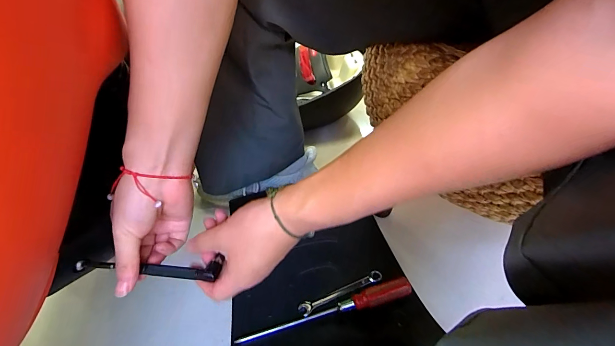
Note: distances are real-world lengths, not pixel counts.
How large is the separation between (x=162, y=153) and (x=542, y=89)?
271mm

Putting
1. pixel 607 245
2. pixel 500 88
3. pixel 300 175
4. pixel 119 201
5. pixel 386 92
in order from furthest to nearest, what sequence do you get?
pixel 300 175 > pixel 386 92 > pixel 119 201 > pixel 500 88 > pixel 607 245

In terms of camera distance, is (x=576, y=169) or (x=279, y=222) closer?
(x=576, y=169)

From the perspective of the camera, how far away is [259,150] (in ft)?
1.595

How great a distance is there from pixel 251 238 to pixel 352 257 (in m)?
0.298

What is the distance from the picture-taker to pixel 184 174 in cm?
30.2

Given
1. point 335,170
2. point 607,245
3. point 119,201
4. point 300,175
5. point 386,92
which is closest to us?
point 607,245

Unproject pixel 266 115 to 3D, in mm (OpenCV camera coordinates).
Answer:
(-59, -83, 461)

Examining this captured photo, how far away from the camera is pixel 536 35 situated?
15.5 centimetres

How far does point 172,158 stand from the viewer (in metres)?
0.287

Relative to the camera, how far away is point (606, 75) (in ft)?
0.441

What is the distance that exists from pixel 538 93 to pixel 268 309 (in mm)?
430

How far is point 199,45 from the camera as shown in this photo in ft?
0.830

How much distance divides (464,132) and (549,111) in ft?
0.119

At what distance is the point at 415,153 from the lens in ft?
0.612

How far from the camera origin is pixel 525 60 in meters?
0.153

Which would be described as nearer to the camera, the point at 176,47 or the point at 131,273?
the point at 176,47

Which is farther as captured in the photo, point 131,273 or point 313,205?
point 131,273

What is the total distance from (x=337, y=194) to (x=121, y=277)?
221 mm

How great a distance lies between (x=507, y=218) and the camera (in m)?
0.368

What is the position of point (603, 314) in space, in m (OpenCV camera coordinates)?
(0.106, 0.050, 0.114)

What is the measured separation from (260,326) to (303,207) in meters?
0.294

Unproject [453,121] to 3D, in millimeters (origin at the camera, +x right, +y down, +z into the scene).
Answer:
(79, -28, 173)
